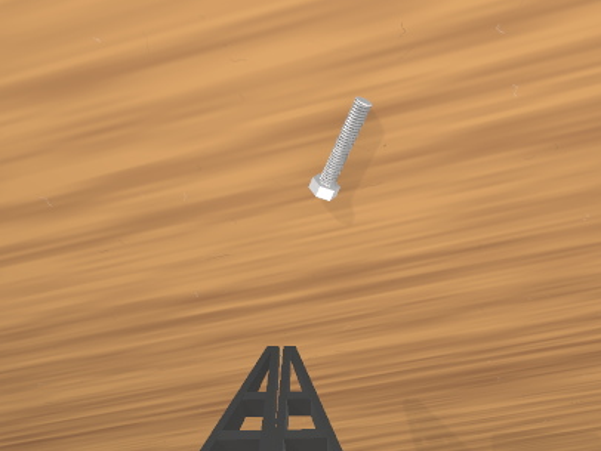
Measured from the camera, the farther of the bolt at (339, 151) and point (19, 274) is point (19, 274).
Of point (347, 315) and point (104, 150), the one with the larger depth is point (347, 315).
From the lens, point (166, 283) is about 18.4 cm away.
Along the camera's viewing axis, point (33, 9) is 12.4 cm out.
